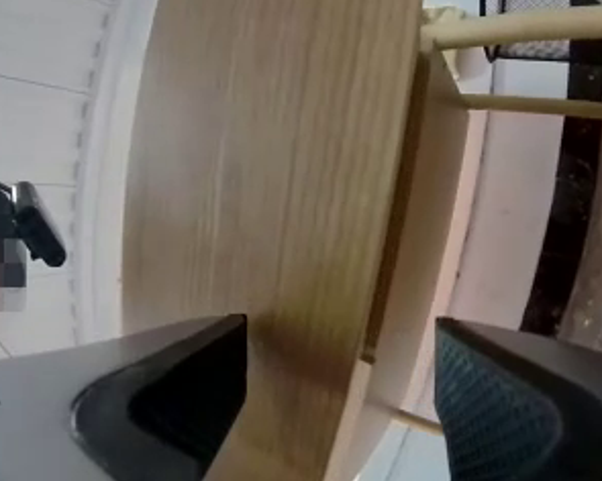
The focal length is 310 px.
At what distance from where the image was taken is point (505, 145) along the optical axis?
2.040ft

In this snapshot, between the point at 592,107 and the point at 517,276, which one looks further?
the point at 517,276

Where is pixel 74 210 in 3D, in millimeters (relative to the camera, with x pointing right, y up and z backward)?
(-1861, 159, -2257)

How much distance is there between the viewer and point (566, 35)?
19.3 cm

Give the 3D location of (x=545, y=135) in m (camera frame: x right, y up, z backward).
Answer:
(0.581, 0.223, -0.560)

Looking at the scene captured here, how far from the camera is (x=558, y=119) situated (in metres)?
0.533

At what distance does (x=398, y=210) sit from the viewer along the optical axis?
305mm

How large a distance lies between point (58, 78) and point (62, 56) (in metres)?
0.172

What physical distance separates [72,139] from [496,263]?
2783 millimetres

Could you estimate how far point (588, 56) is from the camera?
24.4cm

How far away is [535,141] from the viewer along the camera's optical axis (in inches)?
22.73

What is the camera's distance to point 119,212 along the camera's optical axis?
2.253 metres

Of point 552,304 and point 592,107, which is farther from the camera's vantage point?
point 552,304

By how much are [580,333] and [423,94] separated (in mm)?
588

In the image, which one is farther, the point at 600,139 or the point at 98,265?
the point at 98,265

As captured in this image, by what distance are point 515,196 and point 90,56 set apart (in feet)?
9.344

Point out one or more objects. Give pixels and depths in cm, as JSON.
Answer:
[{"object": "bench leg", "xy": [574, 29], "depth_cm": 18.3}]

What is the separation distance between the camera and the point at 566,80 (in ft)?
1.640
